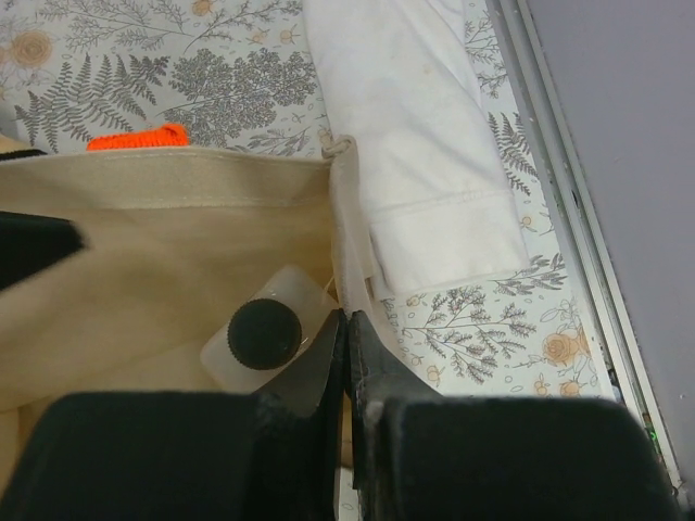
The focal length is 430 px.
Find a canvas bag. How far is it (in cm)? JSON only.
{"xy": [189, 227], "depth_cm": 18.9}
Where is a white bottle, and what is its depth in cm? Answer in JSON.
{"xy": [290, 288], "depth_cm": 22.2}
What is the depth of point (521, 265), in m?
0.385
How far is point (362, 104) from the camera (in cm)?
40.4
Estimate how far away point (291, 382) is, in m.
0.085
